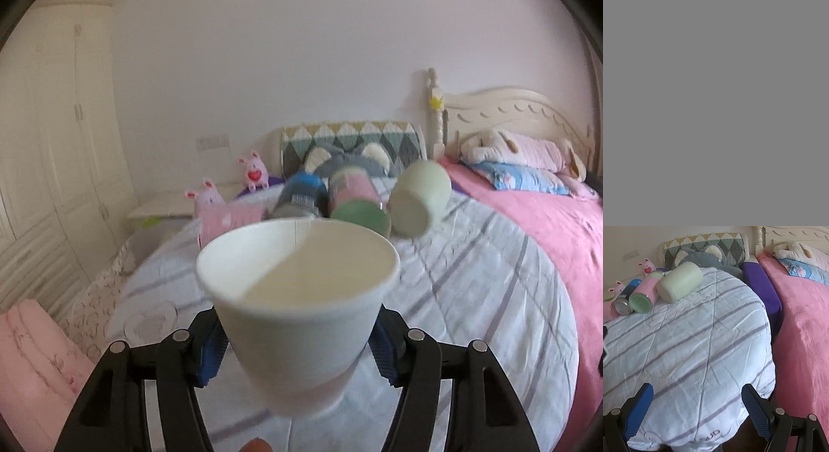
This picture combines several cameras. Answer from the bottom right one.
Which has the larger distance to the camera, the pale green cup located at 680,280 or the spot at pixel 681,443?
pale green cup located at 680,280
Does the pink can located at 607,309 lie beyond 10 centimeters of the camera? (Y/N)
Y
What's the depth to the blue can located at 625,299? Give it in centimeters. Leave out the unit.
26.1
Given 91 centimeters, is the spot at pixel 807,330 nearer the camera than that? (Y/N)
Y
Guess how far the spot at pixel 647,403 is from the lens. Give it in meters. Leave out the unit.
0.088
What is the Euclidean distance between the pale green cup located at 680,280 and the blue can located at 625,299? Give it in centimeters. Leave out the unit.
14.8
